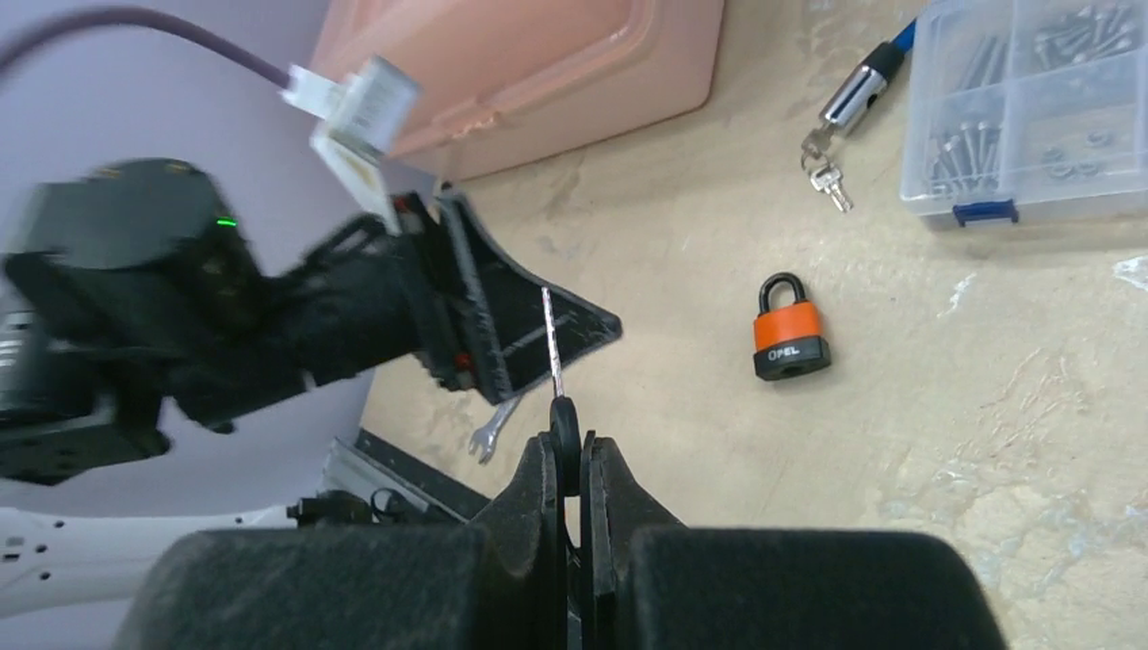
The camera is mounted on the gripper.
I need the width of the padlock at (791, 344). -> 4.0 cm
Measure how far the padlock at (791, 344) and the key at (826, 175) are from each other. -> 13.0 cm
